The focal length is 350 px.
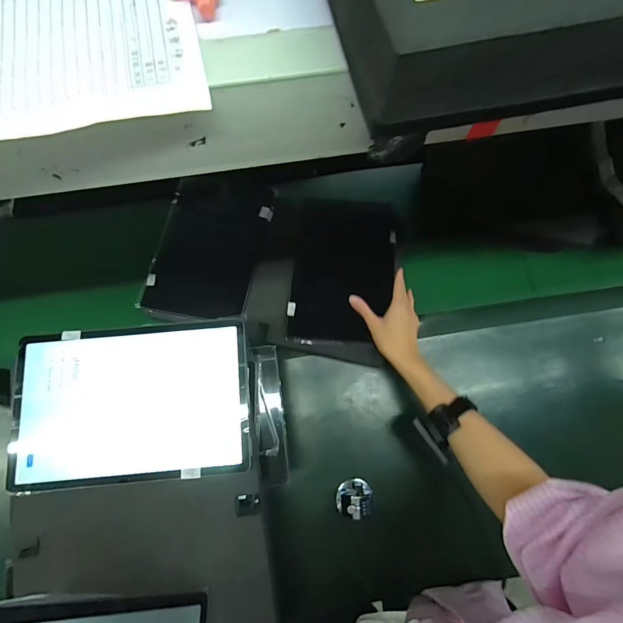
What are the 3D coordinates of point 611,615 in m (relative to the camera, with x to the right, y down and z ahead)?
(0.162, 0.164, 0.190)

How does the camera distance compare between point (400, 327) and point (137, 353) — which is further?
point (400, 327)

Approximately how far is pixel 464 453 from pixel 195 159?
1.406 feet

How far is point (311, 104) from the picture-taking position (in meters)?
0.154

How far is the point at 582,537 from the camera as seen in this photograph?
26.3 centimetres

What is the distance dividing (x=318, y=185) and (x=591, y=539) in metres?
0.620

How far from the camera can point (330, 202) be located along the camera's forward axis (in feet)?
2.038

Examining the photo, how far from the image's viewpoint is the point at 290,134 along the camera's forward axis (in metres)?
0.167

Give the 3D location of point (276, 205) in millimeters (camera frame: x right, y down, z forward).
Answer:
(-63, -188, 622)

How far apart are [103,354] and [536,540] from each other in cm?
47.2

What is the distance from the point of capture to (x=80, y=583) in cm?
36.6

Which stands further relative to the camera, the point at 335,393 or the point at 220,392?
the point at 335,393

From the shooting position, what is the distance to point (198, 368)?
46.2 cm

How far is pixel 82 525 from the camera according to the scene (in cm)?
38.1

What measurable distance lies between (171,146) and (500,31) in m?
0.132

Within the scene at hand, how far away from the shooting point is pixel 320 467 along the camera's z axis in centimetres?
55.9

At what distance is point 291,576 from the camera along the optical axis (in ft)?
1.587

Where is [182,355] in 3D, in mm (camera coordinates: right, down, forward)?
(-168, 57, 458)

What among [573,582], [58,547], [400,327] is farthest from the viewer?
[400,327]

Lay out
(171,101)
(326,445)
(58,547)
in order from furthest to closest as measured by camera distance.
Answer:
(326,445), (58,547), (171,101)

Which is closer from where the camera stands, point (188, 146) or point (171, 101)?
point (171, 101)

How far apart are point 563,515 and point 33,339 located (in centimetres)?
55.5

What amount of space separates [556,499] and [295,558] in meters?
0.359
